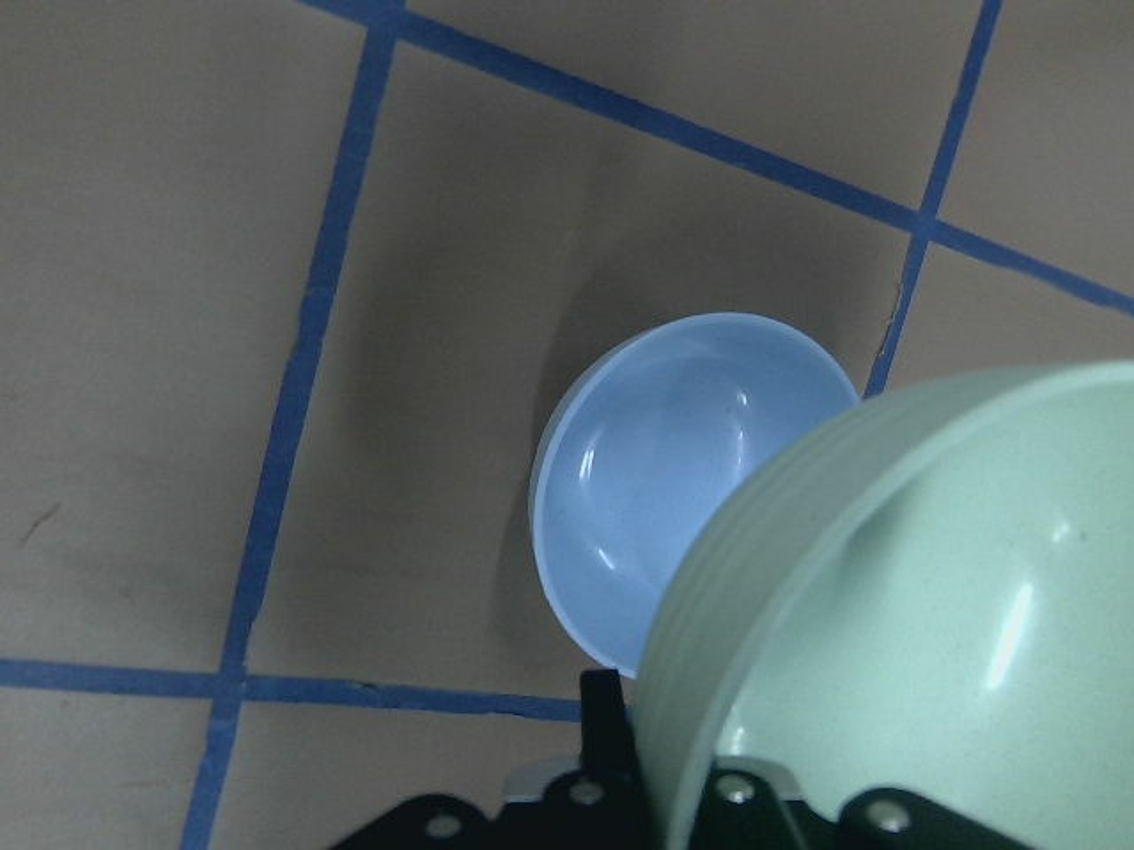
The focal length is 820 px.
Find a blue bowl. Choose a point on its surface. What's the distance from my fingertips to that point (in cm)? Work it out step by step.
Where the fingertips would meet: pixel (635, 722), depth ≈ 16.0 cm
Blue bowl: pixel (665, 496), depth ≈ 33.4 cm
Ahead = object depth - fingertip depth = 33.4 - 16.0 = 17.4 cm
Right of the fingertips ≈ 2.6 cm
Down from the fingertips ≈ -3.0 cm
Straight-line distance = √(ahead² + right² + down²) = √(17.4² + 2.6² + (-3.0)²) = 17.8 cm
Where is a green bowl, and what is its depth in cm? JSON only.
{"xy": [922, 620], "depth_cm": 16.6}
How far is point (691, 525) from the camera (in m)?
0.34
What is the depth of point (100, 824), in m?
0.29
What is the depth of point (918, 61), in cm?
34.6
